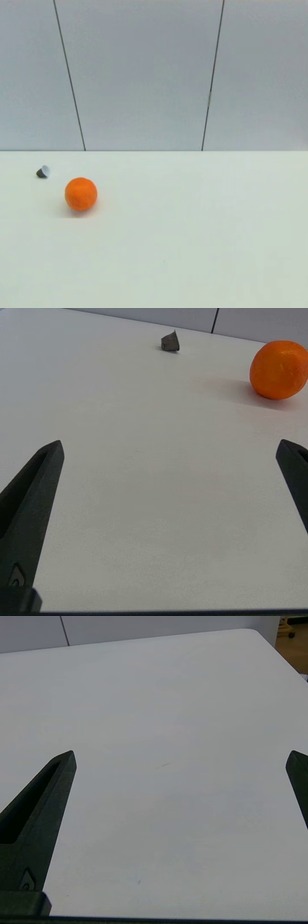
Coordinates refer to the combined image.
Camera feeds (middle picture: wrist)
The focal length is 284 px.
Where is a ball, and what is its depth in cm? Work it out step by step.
Location: (280, 369)
Edge pixels: (280, 340), (280, 399)
Size in pixels = 399 - 340 = 59 px
Physical size ≈ 7.4 cm
Distance from the camera = focal length · physical size / size in pixels = 284 · 7.4 / 59 = 35.6 cm
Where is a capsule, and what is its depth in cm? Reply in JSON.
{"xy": [170, 342], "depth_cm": 47.3}
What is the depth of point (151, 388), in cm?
37.7
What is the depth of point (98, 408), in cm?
32.4
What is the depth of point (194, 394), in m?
0.382
